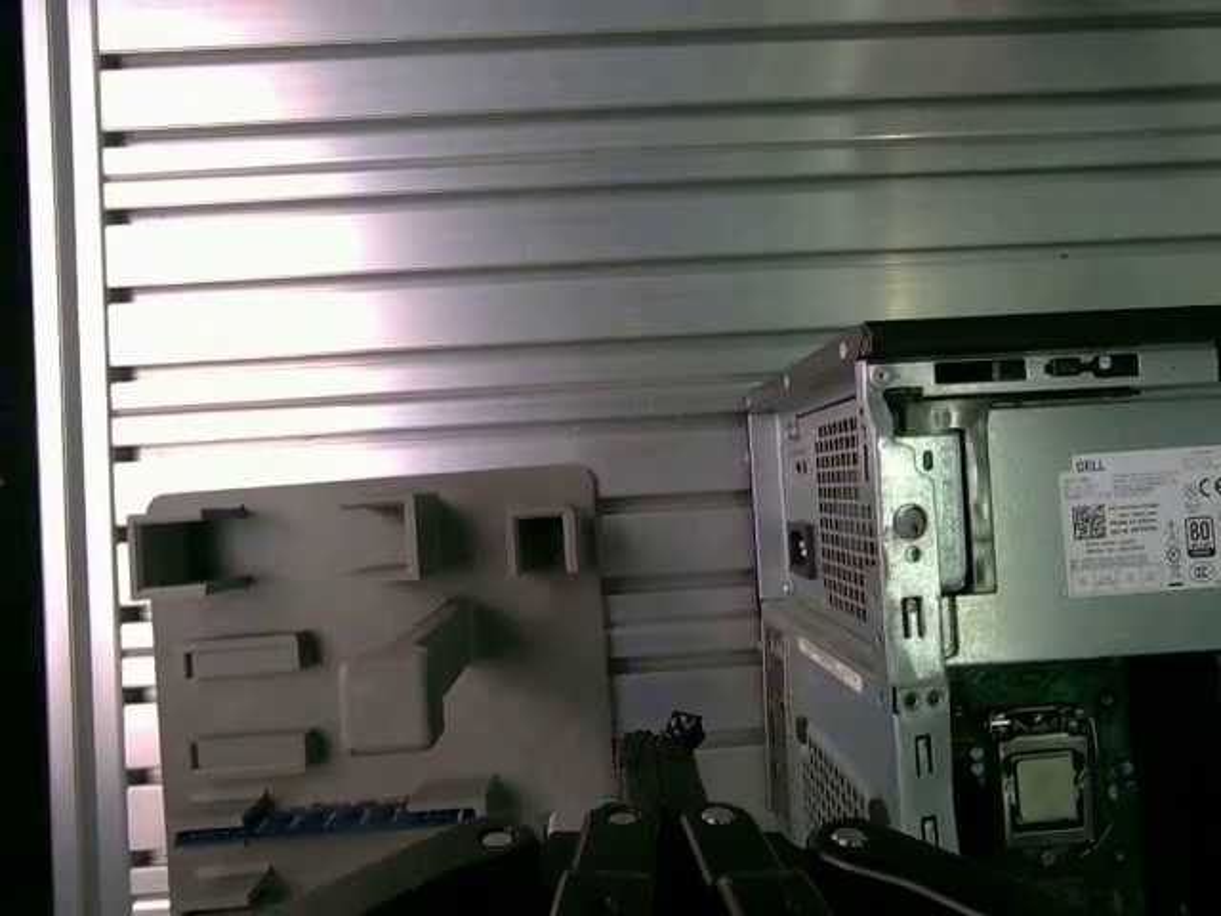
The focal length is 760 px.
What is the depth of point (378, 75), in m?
0.381
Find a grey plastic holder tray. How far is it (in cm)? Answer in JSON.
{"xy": [363, 745], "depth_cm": 22.8}
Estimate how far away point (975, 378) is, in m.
0.215
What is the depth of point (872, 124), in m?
0.386
